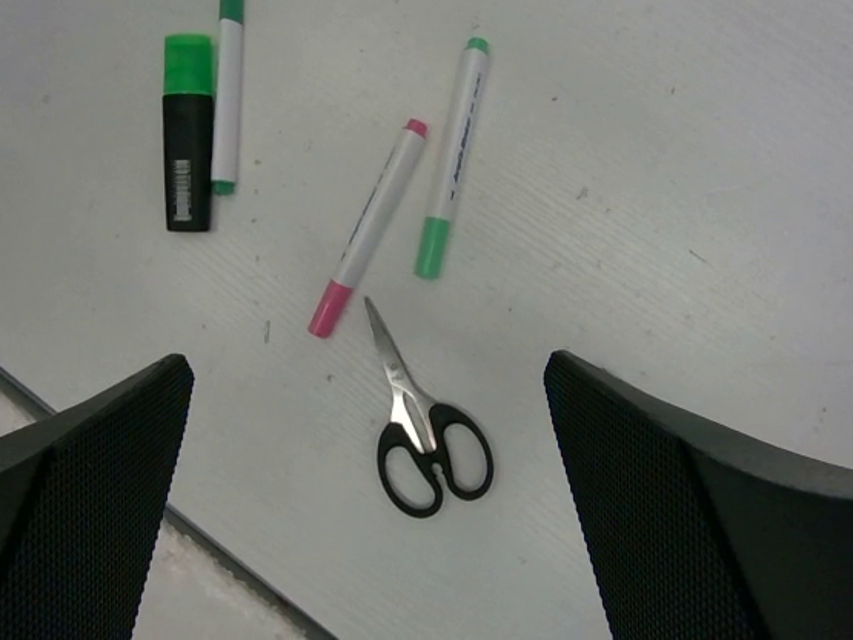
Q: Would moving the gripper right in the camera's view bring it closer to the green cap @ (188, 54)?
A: no
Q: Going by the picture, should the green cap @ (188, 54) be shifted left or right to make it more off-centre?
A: left
